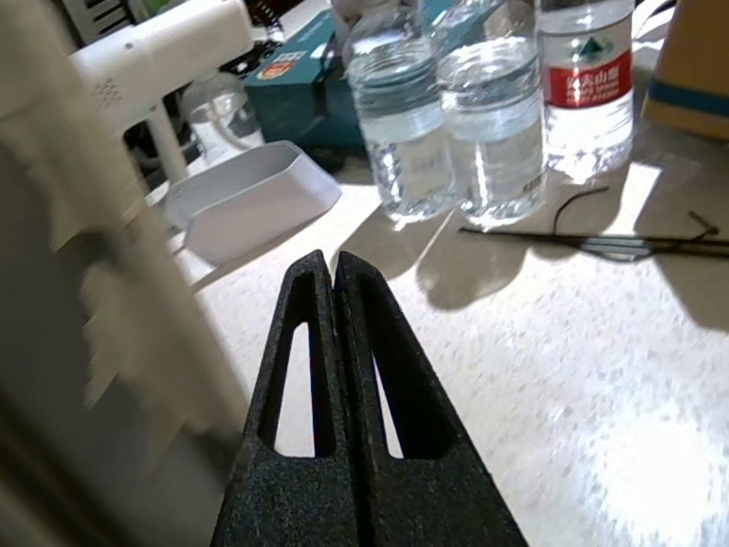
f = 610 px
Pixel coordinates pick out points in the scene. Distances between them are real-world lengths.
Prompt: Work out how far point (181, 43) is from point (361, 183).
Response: 235 mm.

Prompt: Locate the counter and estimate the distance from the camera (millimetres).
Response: (573, 403), 388 mm

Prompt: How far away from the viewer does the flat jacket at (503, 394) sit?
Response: I don't see the flat jacket anywhere in the frame.

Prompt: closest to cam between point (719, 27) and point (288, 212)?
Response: Point (719, 27).

